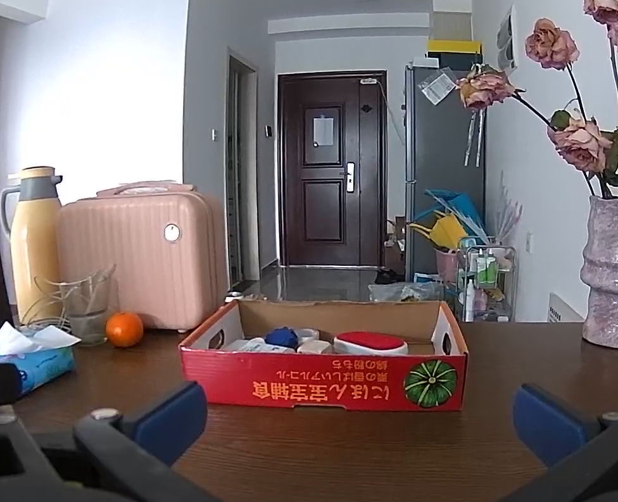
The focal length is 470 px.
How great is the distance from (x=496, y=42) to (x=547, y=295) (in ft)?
5.741

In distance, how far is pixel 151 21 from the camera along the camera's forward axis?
294.7 centimetres

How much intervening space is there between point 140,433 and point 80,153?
11.842 ft

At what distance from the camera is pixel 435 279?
3.108m

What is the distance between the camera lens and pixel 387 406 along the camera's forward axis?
0.510 m

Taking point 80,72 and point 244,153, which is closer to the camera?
point 80,72

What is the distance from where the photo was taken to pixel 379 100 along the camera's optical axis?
490.4 cm

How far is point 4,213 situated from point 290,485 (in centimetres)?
86.5

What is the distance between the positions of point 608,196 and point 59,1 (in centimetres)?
404.1

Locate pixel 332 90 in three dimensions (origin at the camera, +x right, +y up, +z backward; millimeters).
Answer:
(233, 1772, -4985)

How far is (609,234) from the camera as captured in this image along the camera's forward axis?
0.625m

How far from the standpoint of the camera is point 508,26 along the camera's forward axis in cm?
211.9

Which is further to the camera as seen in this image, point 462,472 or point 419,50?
point 419,50

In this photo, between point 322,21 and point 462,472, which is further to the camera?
point 322,21

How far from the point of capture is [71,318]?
74.1cm

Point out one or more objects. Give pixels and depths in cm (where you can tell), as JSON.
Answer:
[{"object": "blue ball", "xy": [282, 337]}, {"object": "shallow red cardboard box", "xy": [320, 385], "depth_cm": 51.6}]

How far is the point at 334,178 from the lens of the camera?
16.830 ft

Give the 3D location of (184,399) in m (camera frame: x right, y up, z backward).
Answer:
(-0.033, -0.038, -0.114)
